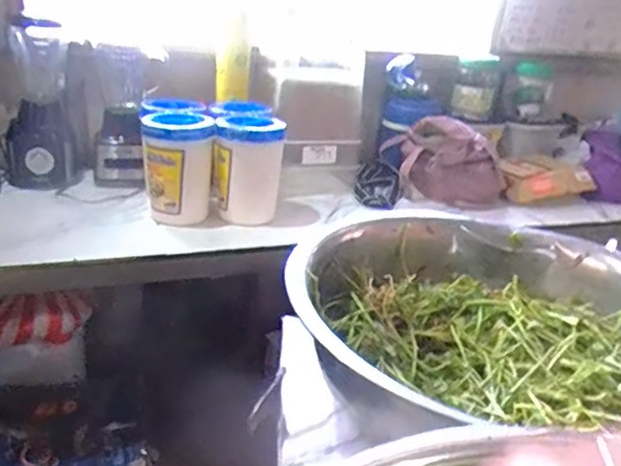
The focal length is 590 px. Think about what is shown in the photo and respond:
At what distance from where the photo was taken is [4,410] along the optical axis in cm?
157.0

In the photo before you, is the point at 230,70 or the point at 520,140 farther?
the point at 520,140

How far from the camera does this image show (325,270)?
2.899ft

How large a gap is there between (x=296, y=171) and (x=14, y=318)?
858 millimetres

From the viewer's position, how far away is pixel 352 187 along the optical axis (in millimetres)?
1833

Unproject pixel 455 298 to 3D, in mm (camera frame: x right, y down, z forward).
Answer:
(219, 99, 903)

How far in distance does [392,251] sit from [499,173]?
86.9cm

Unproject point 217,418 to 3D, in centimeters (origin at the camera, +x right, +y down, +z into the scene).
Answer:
(-21.5, 42.6, 135.4)

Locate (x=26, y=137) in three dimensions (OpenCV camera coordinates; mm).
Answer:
(-784, -264, 1601)

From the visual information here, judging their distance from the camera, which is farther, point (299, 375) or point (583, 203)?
point (583, 203)

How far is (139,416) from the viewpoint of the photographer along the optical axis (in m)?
1.404

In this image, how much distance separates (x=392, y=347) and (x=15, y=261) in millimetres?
778

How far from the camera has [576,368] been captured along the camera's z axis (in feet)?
2.549

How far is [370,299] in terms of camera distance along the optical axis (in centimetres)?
85.8

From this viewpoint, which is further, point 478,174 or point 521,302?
point 478,174

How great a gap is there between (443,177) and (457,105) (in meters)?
0.587

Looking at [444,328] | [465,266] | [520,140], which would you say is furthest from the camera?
[520,140]

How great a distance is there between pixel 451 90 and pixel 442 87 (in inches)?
2.34

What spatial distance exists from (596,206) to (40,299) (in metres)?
1.625

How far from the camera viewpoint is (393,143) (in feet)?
6.180

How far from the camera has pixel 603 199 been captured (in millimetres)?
1894

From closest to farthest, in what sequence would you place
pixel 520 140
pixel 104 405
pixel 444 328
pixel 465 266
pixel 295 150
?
pixel 444 328 < pixel 465 266 < pixel 104 405 < pixel 295 150 < pixel 520 140

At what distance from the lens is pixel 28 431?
1.308 meters
